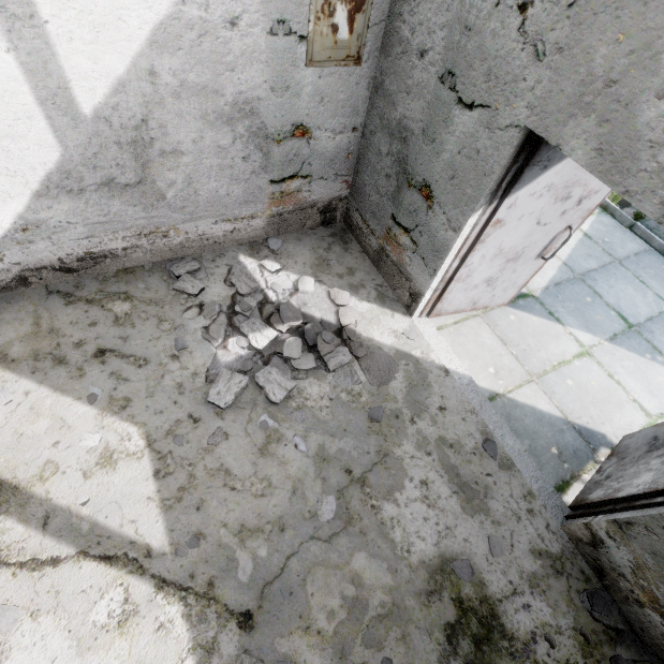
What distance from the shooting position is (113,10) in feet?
7.52

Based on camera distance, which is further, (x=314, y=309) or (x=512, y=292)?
(x=512, y=292)

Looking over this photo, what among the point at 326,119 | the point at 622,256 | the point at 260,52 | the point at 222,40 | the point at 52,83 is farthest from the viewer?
the point at 622,256

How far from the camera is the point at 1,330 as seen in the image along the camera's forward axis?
325cm

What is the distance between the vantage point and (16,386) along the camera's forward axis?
118 inches

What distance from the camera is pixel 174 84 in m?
2.76

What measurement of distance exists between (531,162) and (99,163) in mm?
3505

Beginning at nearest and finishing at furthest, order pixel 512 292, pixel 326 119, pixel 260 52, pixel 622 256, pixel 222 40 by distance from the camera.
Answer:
pixel 222 40
pixel 260 52
pixel 326 119
pixel 512 292
pixel 622 256

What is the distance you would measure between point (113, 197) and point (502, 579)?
187 inches

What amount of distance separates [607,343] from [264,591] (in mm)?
4867

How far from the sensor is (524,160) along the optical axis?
256 cm

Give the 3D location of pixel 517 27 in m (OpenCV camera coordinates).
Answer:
(1.16, -1.90, 2.17)

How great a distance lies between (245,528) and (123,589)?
864 millimetres

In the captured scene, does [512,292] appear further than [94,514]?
Yes

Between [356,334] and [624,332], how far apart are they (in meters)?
3.76

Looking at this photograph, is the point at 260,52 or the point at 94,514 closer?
the point at 94,514

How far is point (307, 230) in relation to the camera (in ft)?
15.4

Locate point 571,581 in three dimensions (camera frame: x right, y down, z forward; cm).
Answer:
(196, 204, 281)

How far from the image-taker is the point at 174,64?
2662 mm

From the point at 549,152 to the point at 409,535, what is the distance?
124 inches

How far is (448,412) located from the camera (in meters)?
3.49

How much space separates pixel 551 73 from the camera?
2.07 meters

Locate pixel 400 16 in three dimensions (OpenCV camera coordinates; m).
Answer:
(0.58, -2.67, 2.94)
